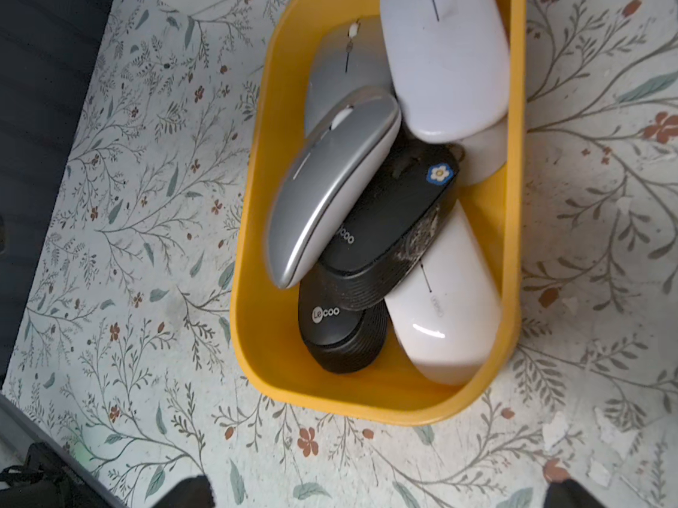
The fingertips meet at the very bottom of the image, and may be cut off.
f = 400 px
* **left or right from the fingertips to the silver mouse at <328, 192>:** left
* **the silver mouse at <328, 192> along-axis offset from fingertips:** 12 cm
